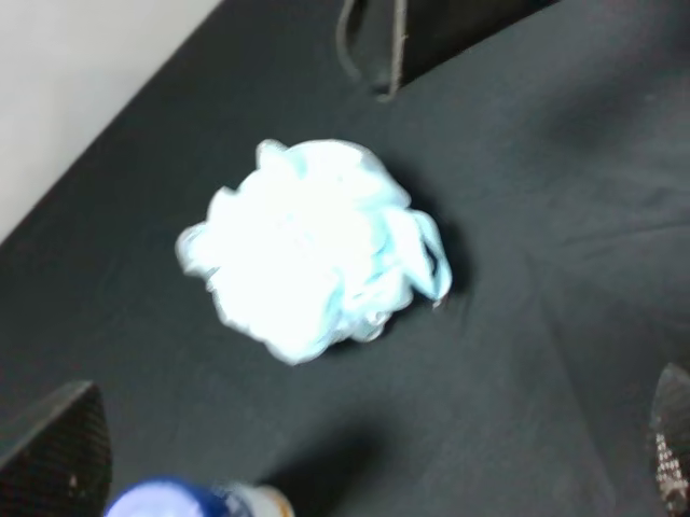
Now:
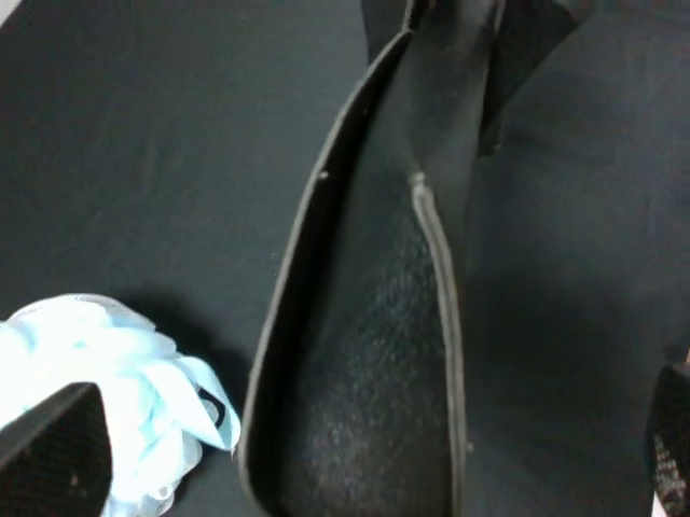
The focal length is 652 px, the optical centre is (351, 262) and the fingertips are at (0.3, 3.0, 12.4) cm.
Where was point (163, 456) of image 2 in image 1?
[383, 287]
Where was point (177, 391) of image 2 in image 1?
[406, 237]
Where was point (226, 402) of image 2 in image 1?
[442, 255]
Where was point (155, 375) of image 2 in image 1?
[390, 218]
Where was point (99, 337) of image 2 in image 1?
[353, 177]
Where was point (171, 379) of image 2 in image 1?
[403, 225]
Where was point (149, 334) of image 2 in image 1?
[391, 183]
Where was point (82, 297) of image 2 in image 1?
[344, 142]
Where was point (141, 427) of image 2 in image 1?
[373, 256]
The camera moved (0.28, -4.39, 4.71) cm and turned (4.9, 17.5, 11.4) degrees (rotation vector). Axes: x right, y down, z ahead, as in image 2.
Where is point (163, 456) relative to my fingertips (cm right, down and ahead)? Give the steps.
Match in image 1: (383, 287)
Lens distortion: small
Corrected for the turn = (383, 287) rotated by (-4.9, -17.5, -11.4) degrees = (191, 358)
Parallax in y = 358 - 456 = -98 px
Pixels from centre = 358 - 262 = 96 px
Depth = (focal length * move down - pixels from centre * move ahead) / parallax = (652 * (-4.39) - 96 * 4.71) / (-98) = (-2862.28 - 452.16) / (-98) = -3314.44 / (-98) = 33.8 cm
Right of the camera: about -9.6 cm
Down from the camera: about 9.9 cm
From the fingertips = (right, down, depth) - fingertips = (-9.6, 9.9, 33.8) - (0.3, 3.0, 12.4) = (-9.9, 6.9, 21.4) cm
Would closing now pinch that exact spot? no
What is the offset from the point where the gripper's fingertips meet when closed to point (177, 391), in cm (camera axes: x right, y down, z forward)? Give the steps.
Match in image 1: (406, 237)
Lens distortion: small
Corrected for the turn = (406, 237) rotated by (-4.9, -17.5, -11.4) degrees = (205, 303)
Parallax in y = 303 - 391 = -88 px
Pixels from centre = 303 - 262 = 41 px
Depth = (focal length * move down - pixels from centre * move ahead) / parallax = (652 * (-4.39) - 41 * 4.71) / (-88) = (-2862.28 - 193.11) / (-88) = -3055.39 / (-88) = 34.7 cm
Right of the camera = (x - centre x) * depth / focal length = (177 - 351) * 34.7 / 652 = -9.3 cm
Down from the camera = (y - centre y) * depth / focal length = (391 - 262) * 34.7 / 652 = 6.9 cm
From the fingertips = (right, down, depth) - fingertips = (-9.3, 6.9, 34.7) - (0.3, 3.0, 12.4) = (-9.6, 3.9, 22.3) cm
Would closing now pinch that exact spot? no
